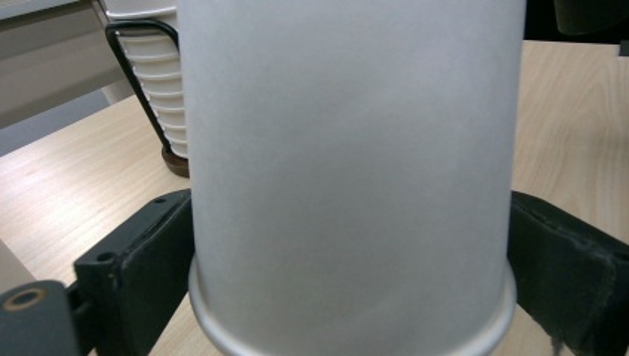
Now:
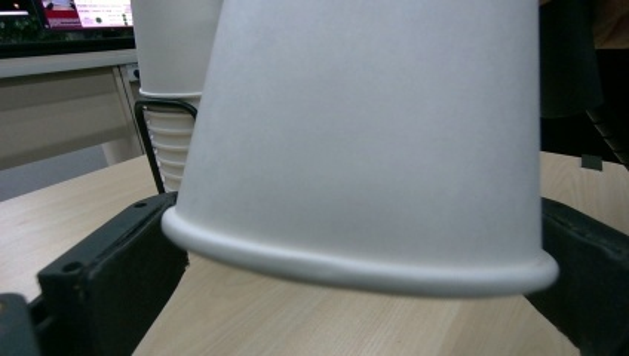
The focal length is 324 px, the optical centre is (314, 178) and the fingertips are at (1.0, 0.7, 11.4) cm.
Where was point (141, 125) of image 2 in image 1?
[118, 54]
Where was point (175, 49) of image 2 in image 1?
out of view
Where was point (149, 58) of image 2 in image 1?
out of view
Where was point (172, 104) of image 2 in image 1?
[146, 25]
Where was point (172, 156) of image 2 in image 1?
[158, 87]
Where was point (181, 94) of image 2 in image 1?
[153, 11]
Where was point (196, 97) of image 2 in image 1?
[170, 13]
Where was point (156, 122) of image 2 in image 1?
[133, 49]
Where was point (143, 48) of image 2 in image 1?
out of view
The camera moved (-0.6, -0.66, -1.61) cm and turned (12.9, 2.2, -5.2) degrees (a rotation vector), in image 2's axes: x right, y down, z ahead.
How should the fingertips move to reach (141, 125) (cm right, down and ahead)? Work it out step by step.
Same point in image 1: (118, 54)
Lens distortion: small
With the camera's turn undone = (118, 54) rotated by (-12.9, -2.2, 5.2) degrees = (122, 114)
Parallax in x = 122 − 141 = -19 px
Pixels from centre = 122 − 314 = -192 px
Depth = (focal length × move right − pixels from centre × move ahead) ÷ parallax = (324 × (-0.6) − (-192) × (-1.61)) ÷ (-19) = (-194.4 − 309.12) ÷ (-19) = -503.52 ÷ (-19) = 26.5 cm
Right of the camera ≈ -14.3 cm
Down from the camera ≈ -4.4 cm
Offset = (right, down, depth) − fingertips = (-14.3, -4.4, 26.5) − (1.0, 0.7, 11.4) = (-15.3, -5.1, 15.1) cm
If I closed now, would that point be between the fingertips? no
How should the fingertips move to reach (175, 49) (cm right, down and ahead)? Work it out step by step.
Same point in image 1: out of view, so can't triangulate
Estimated depth ≈ 23.5 cm
Right of the camera = (x − centre x) × depth ÷ focal length = (175 − 314) × 23.5 ÷ 324 = -10.1 cm
Down from the camera = (y − centre y) × depth ÷ focal length = (49 − 178) × 23.5 ÷ 324 = -9.4 cm
Offset = (right, down, depth) − fingertips = (-10.1, -9.4, 23.5) − (1.0, 0.7, 11.4) = (-11.1, -10.1, 12.1) cm
If I closed now, would that point be between the fingertips? no
